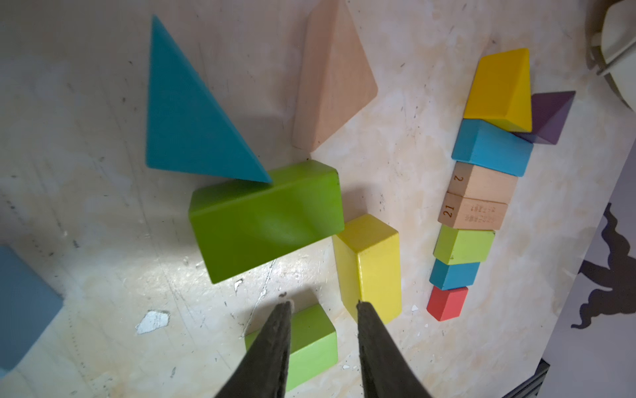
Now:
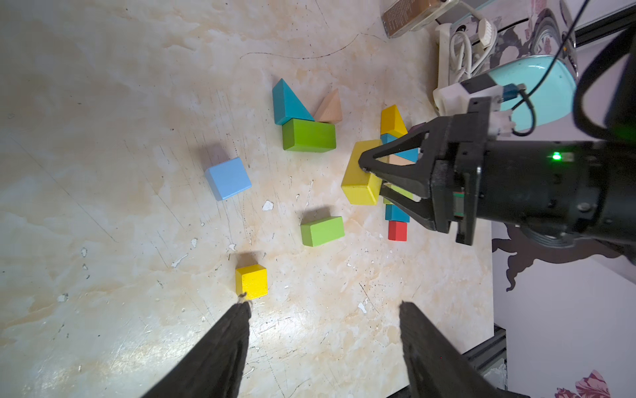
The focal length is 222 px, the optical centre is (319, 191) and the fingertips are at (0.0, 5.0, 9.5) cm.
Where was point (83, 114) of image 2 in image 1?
out of view
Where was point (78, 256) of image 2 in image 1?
out of view
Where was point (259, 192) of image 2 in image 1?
[122, 300]
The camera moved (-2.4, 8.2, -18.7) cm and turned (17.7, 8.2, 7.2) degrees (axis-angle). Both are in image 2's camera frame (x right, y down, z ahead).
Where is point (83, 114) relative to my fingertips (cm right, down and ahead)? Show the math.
Same point in image 1: out of view, so can't triangulate
Depth by eye ≈ 17.5 cm
Right of the camera ≈ -18.7 cm
Down from the camera ≈ -5.6 cm
Offset = (right, down, depth) - fingertips = (-18.7, -5.6, 17.5) - (0.0, 5.0, 9.5) = (-18.7, -10.6, 8.0) cm
If I closed now, would that point be between the fingertips? no
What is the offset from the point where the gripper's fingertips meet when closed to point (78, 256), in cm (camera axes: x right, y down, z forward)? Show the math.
Same point in image 1: out of view, so can't triangulate
Depth by eye ≈ 16.9 cm
Right of the camera ≈ -18.5 cm
Down from the camera ≈ 4.7 cm
Offset = (right, down, depth) - fingertips = (-18.5, 4.7, 16.9) - (0.0, 5.0, 9.5) = (-18.5, -0.3, 7.4) cm
If I closed now, would that point be between the fingertips? no
